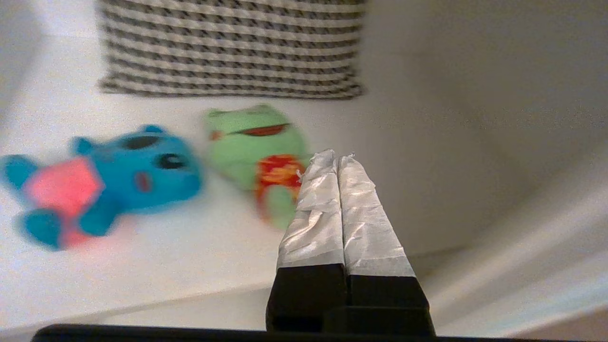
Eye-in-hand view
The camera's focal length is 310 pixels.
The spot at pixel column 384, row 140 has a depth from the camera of 22.4 in.
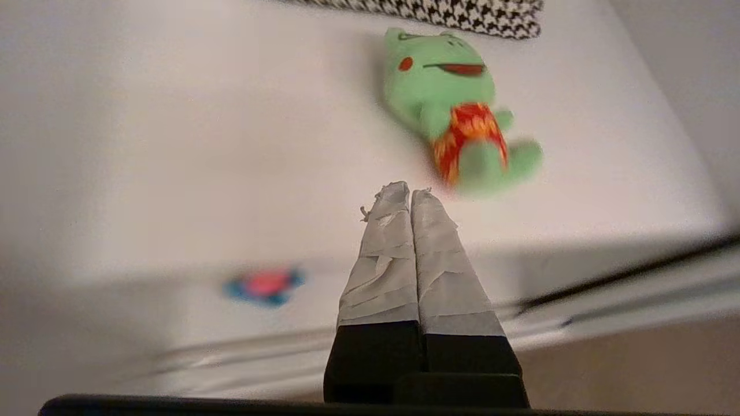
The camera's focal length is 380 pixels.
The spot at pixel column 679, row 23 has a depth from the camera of 22.9 in.
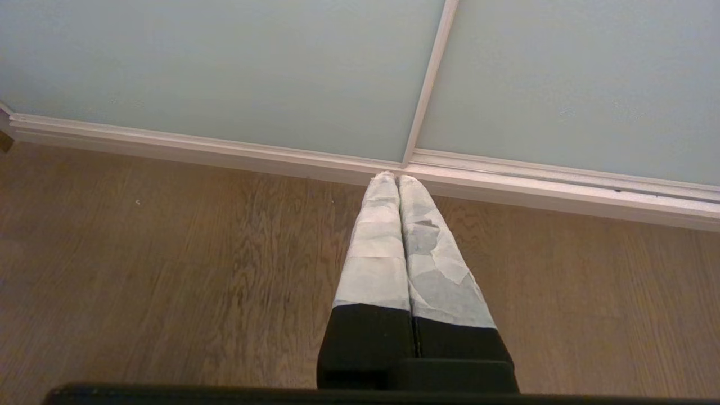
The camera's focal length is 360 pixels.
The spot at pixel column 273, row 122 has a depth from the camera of 25.9 in.
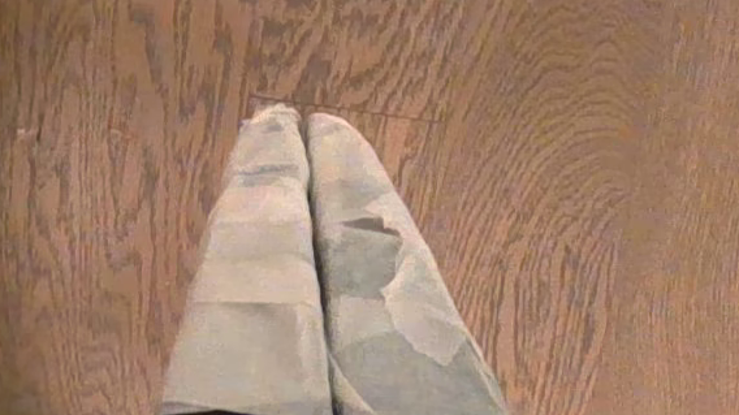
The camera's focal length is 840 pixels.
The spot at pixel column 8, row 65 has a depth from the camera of 19.4 in.
